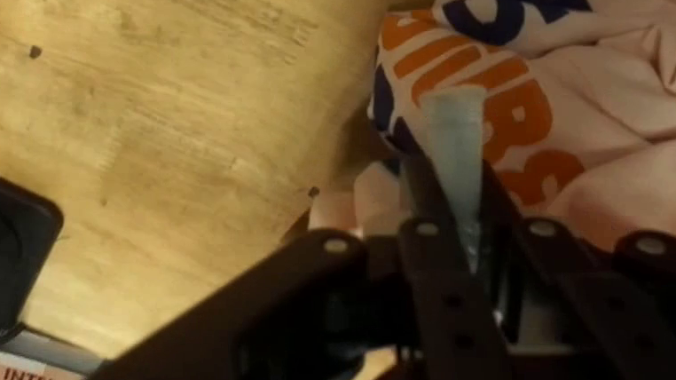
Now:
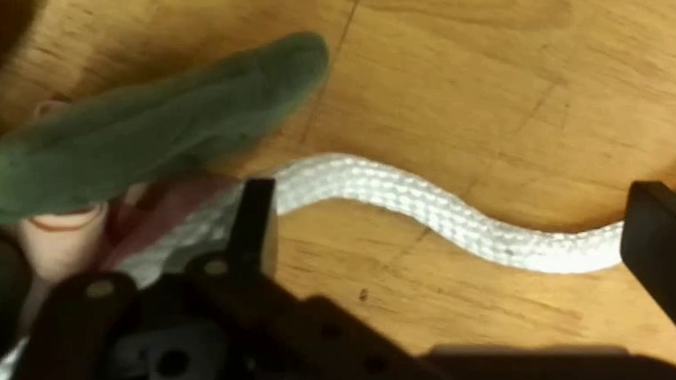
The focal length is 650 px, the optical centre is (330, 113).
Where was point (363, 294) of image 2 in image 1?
out of view
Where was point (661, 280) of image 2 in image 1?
on the gripper
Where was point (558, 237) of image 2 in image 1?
out of view
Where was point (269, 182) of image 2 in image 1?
on the gripper
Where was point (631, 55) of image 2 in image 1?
out of view
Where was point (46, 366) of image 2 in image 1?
on the gripper
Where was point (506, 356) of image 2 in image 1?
on the gripper
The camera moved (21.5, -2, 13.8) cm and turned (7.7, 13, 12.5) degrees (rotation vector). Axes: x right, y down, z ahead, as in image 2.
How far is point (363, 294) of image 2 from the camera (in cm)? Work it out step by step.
Same point in image 1: out of view, so can't triangulate
Estimated depth ≈ 22.6 cm
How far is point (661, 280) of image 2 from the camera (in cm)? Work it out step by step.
Same point in image 1: it moves with the camera, so can't triangulate
Estimated depth ≈ 14.2 cm
